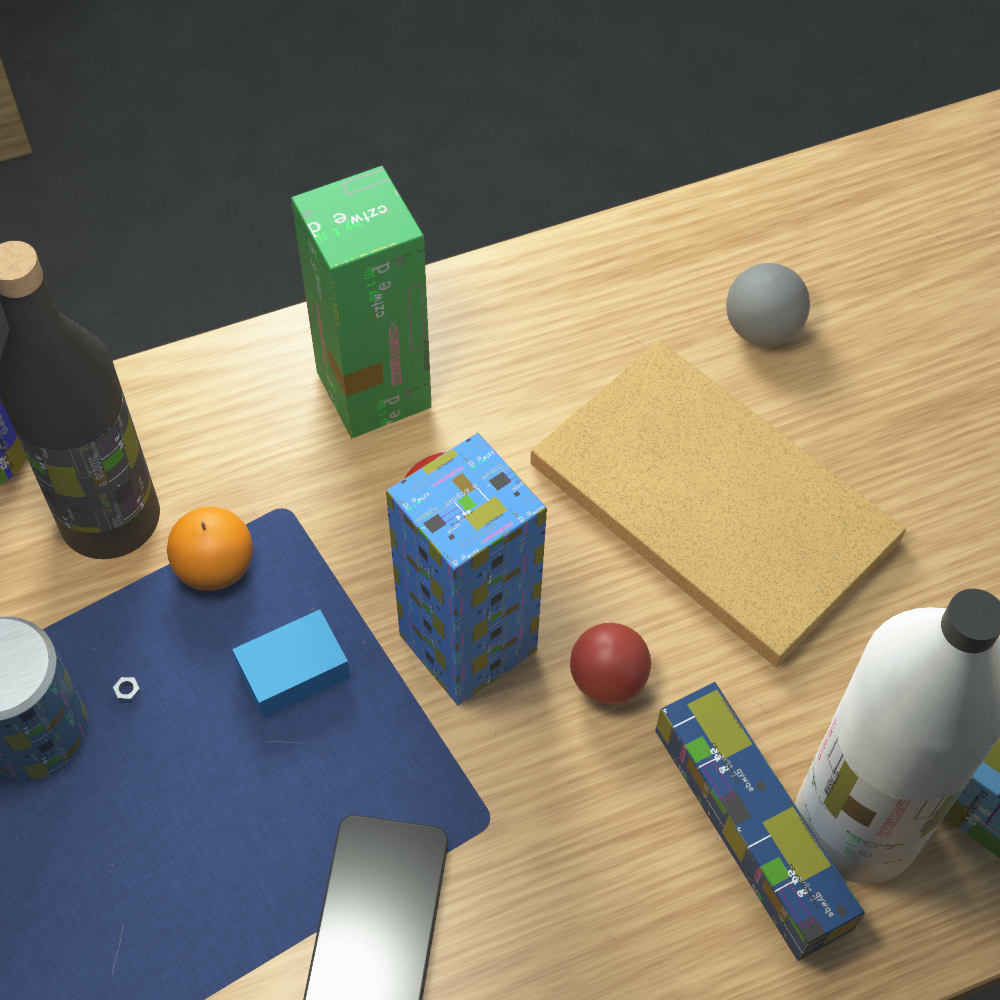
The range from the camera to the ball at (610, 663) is 111.8 cm.
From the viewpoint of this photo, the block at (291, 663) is 114.3 cm away.
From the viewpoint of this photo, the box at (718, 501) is 122.4 cm away.
